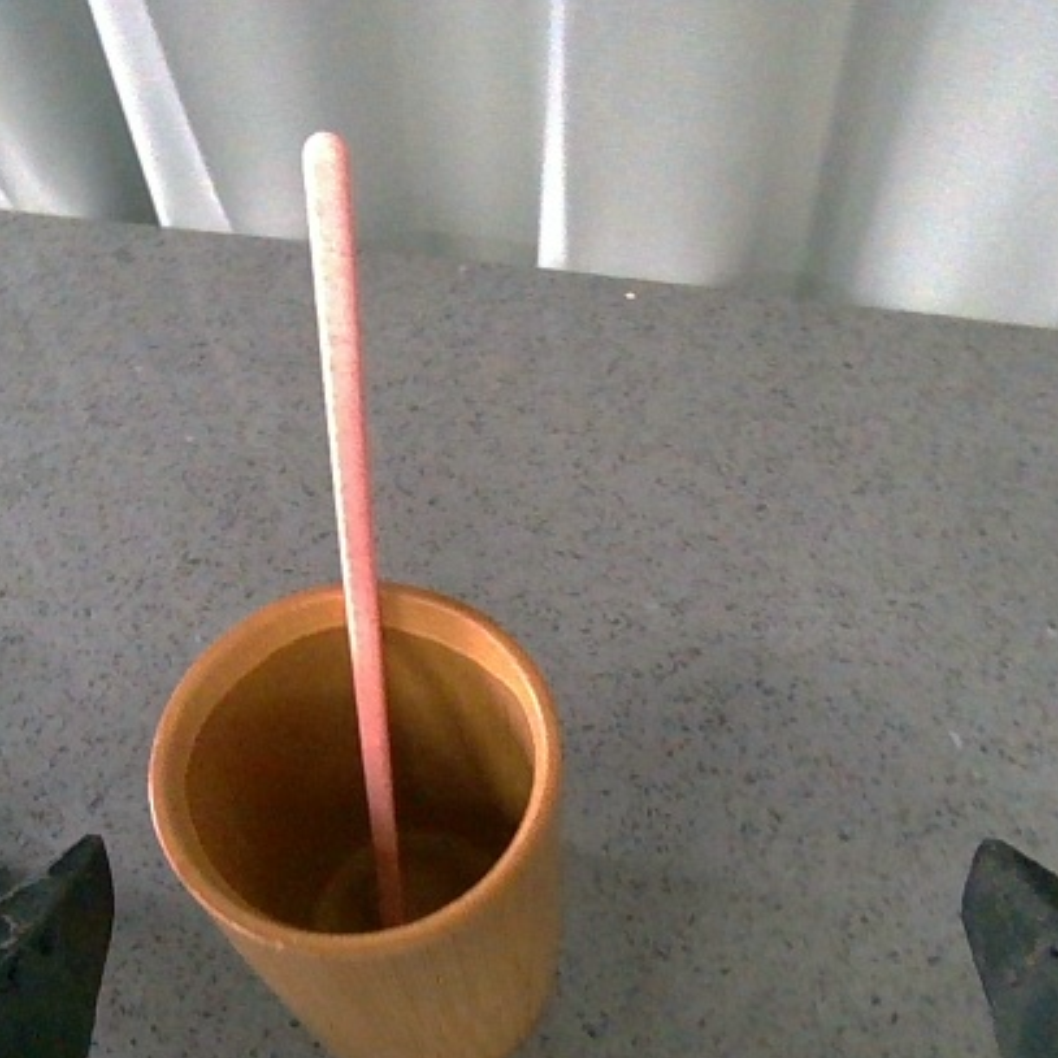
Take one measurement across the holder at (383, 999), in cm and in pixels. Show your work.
Physical size ≈ 7.7 cm
Opposite edges: (156, 832), (559, 838)
Size in the image = √((559 − 156)² + (838 − 832)²) = 403 px
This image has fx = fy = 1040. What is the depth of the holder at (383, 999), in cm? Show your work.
Distance from the camera = focal length × physical size / size in the image = 1040 × 7.7 / 403 = 19.9 cm
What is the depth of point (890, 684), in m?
0.34
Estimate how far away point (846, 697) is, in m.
0.34
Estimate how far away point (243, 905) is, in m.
0.19
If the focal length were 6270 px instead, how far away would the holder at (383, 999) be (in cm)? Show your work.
Distance from the camera = focal length × physical size / size in the image = 6270 × 7.7 / 403 = 119.8 cm
